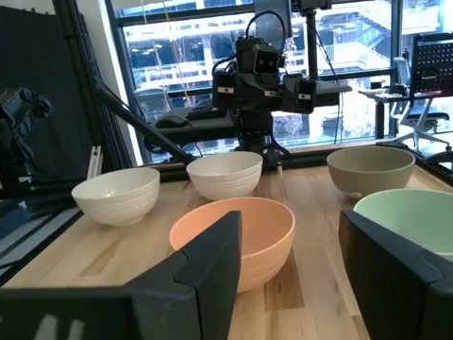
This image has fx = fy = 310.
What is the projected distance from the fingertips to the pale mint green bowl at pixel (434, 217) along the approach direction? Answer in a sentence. The approach-axis offset between the TCP and the pale mint green bowl at pixel (434, 217) is 251 mm.
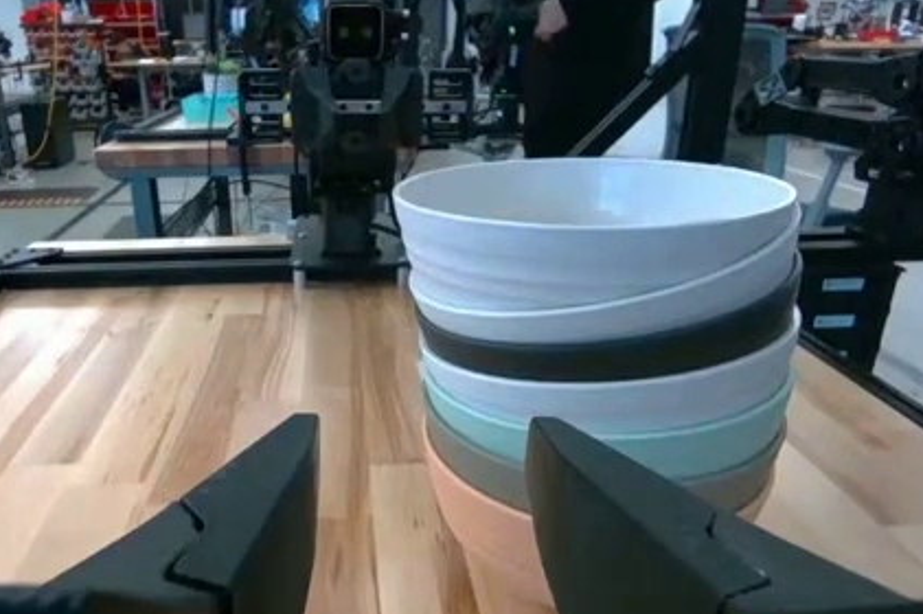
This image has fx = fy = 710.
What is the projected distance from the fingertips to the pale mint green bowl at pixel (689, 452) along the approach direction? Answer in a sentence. The approach-axis offset between the TCP and the pale mint green bowl at pixel (689, 452) is 119 mm.
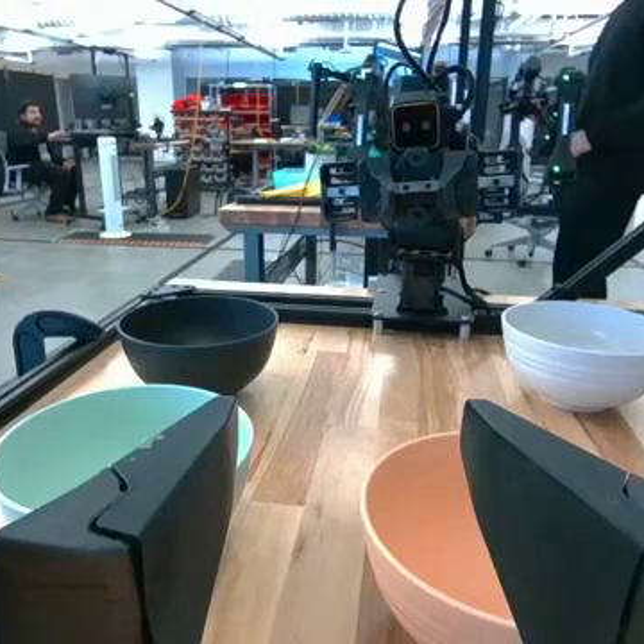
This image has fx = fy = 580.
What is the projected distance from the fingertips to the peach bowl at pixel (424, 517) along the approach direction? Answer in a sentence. The approach-axis offset between the TCP and the peach bowl at pixel (424, 517) is 179 mm.
